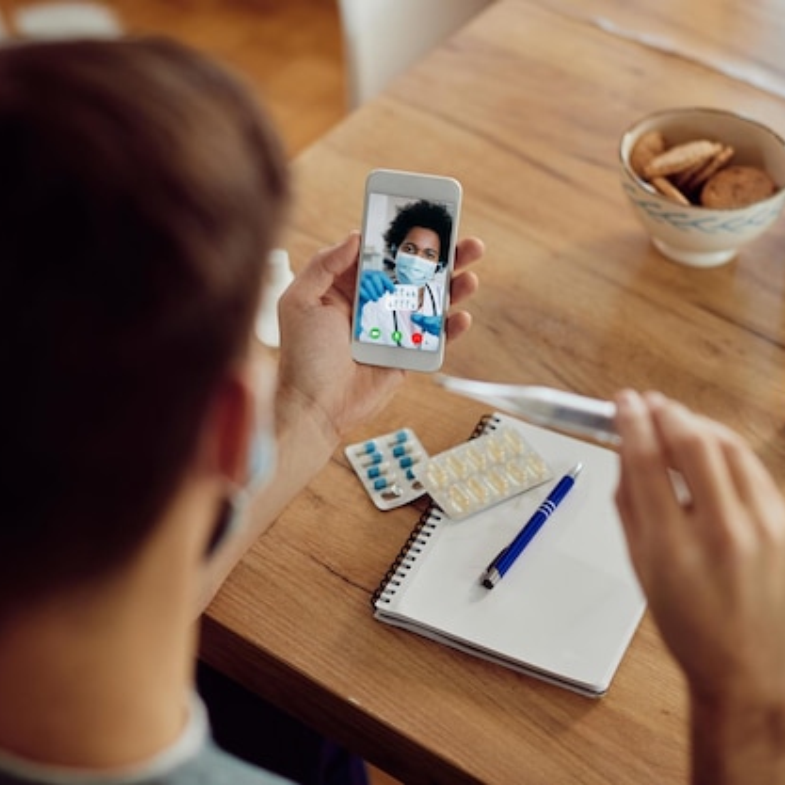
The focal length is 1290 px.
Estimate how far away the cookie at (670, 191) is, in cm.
118.4
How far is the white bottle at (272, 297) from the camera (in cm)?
119.0
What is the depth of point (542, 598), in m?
0.971
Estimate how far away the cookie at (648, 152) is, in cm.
122.7
